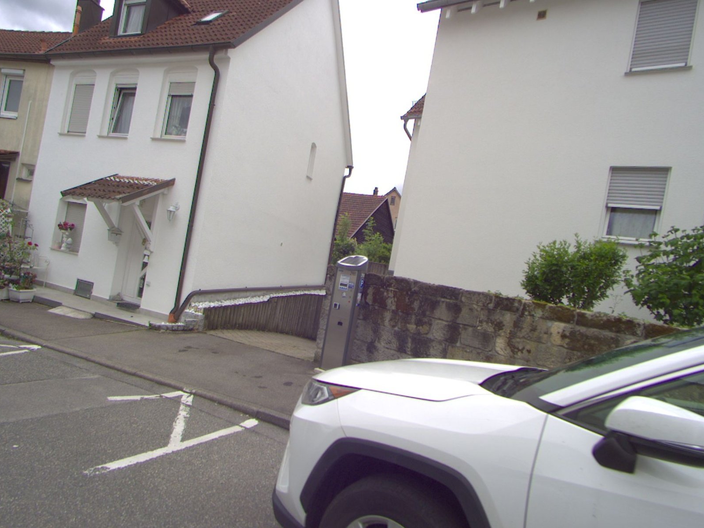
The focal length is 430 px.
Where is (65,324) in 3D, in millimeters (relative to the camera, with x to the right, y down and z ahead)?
(-5289, 1063, 7754)

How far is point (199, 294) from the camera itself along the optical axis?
9.16 meters

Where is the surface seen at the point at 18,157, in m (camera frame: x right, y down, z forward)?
(-9.06, -2.78, 11.49)

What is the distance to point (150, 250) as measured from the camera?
9.53 m

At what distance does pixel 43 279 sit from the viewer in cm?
1095

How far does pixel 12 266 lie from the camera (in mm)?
9083

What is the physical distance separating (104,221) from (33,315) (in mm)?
2749

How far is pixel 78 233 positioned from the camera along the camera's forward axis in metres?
10.9

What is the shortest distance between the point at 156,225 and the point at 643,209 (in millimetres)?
9377

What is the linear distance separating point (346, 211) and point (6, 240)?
23.2 m

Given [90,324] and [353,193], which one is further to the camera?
[353,193]

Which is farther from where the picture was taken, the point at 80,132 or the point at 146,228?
the point at 80,132

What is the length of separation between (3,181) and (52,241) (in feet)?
9.45

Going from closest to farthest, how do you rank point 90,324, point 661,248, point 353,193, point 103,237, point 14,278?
point 661,248 < point 90,324 < point 14,278 < point 103,237 < point 353,193

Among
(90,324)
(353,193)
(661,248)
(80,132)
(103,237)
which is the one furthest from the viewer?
(353,193)

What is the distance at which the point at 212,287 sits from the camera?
981cm

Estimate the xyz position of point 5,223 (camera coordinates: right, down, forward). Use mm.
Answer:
(-7555, -845, 9148)

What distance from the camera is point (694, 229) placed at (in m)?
6.82

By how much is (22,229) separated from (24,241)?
1.20ft

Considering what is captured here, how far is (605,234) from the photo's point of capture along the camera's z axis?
755 centimetres

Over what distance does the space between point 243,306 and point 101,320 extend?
292 cm

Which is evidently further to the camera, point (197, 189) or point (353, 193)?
point (353, 193)

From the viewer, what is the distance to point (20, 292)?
8.94 m
